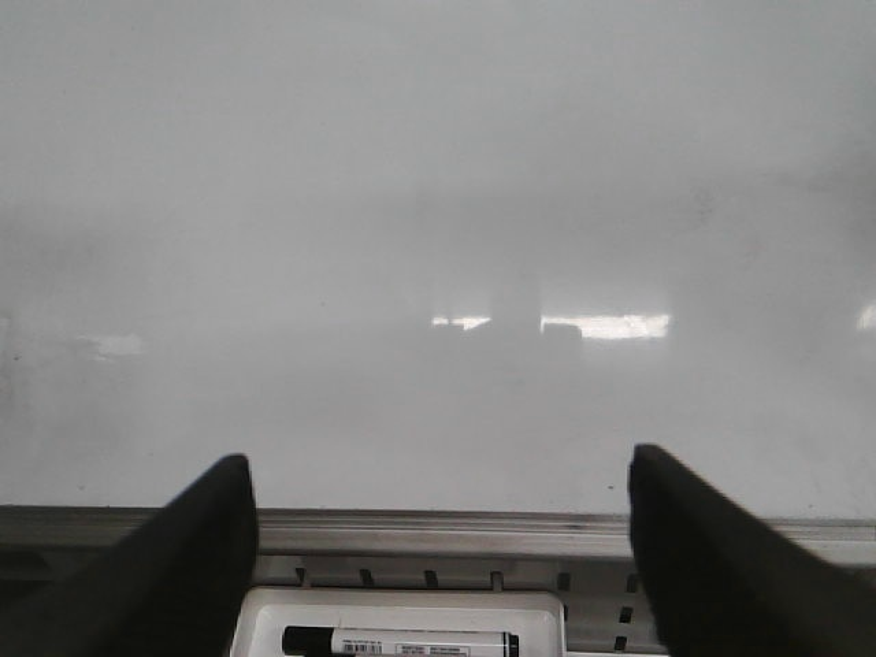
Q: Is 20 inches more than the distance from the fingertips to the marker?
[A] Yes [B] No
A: [A]
